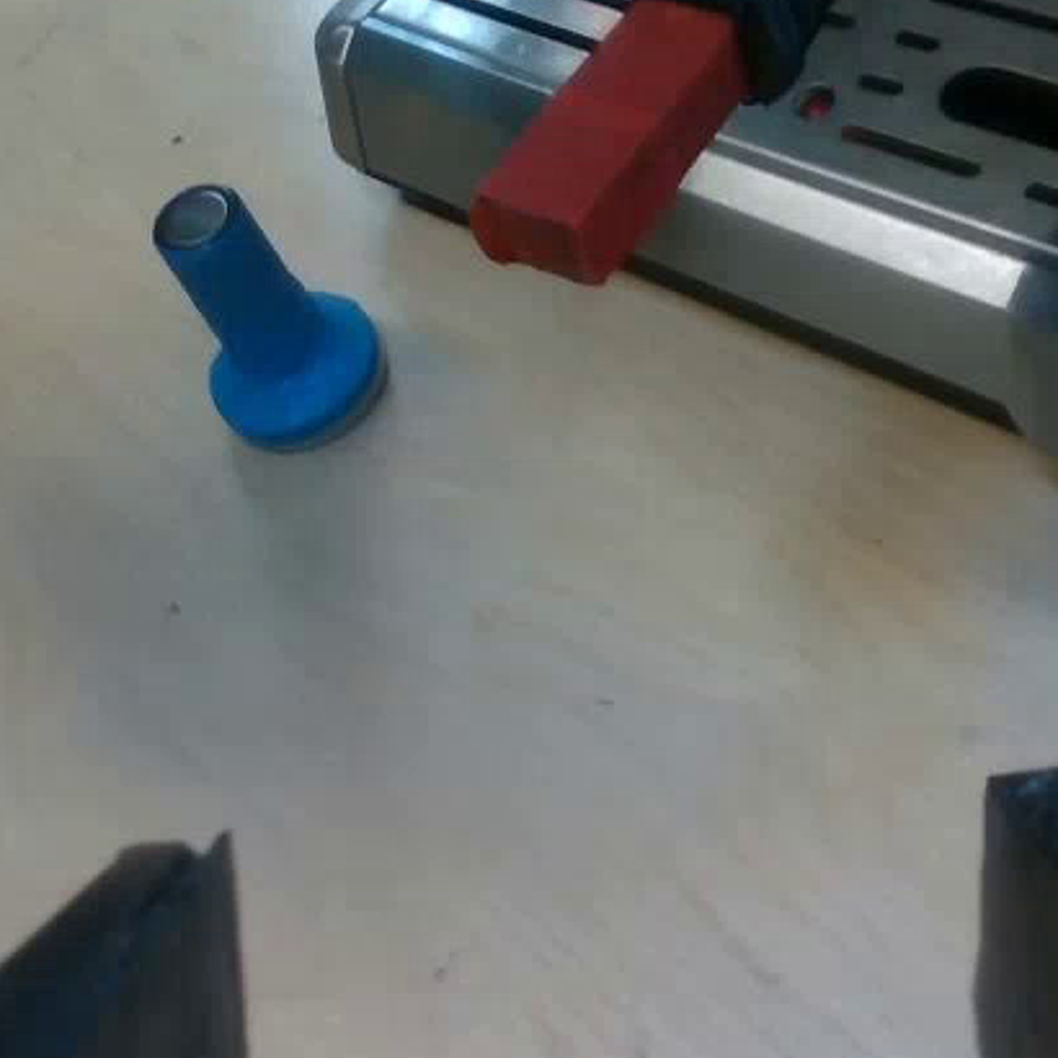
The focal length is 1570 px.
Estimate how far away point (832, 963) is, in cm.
32.9
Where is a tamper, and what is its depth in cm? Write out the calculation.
Location: (264, 334)
Endpoints: (229, 189), (324, 442)
Apparent size = √((324 - 229)² + (442 - 189)²) = 270 px
Physical size ≈ 7.4 cm
Distance from the camera = focal length × physical size / apparent size = 1570 × 7.4 / 270 = 43.0 cm
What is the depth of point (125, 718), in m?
0.413
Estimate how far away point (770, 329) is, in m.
0.424
